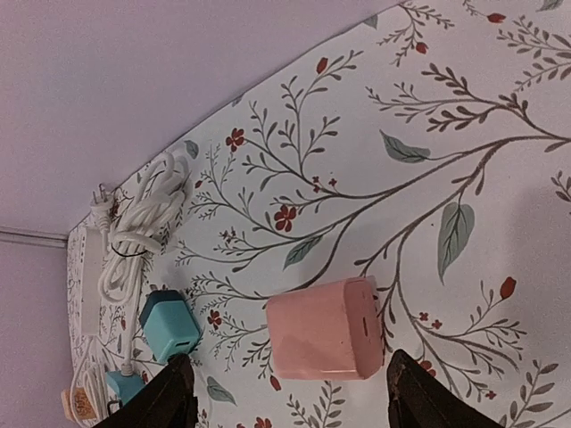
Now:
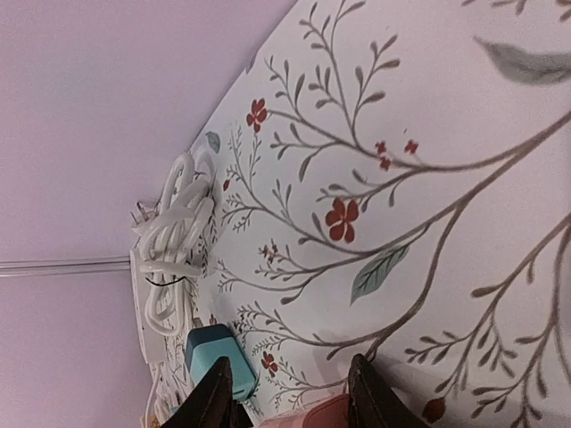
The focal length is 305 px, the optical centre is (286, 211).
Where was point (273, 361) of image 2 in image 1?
[218, 316]
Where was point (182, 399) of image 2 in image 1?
[112, 371]
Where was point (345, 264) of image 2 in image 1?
[283, 245]
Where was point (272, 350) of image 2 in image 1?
[219, 308]
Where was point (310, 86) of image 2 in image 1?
[279, 132]
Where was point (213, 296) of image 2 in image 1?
[169, 269]
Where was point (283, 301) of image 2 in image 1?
[234, 270]
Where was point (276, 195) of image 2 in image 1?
[240, 197]
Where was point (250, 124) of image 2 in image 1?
[228, 144]
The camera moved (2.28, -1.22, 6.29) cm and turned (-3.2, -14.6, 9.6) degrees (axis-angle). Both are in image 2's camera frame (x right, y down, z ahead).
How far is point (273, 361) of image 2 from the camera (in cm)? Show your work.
Same point in image 1: (218, 316)
Lens distortion: too large to triangulate
Depth by eye: about 14.0 cm
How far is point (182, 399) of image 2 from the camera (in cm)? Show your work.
Same point in image 1: (112, 371)
Lens distortion: too large to triangulate
Depth by eye: about 32.7 cm
